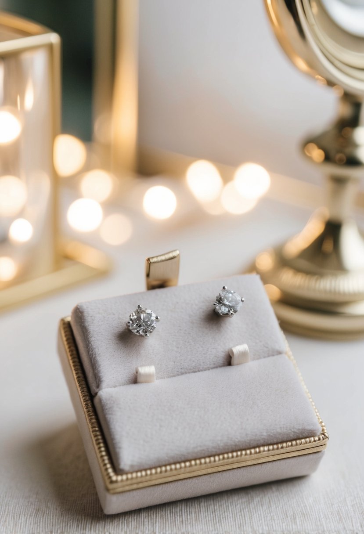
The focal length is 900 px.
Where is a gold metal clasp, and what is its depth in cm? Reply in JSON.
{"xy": [162, 270], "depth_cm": 19.3}
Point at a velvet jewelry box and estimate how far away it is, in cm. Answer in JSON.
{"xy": [187, 397], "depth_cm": 17.9}
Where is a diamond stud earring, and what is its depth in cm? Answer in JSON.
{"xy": [142, 321], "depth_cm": 18.3}
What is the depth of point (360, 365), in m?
0.232
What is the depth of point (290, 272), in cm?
25.0
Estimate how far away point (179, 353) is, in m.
0.187
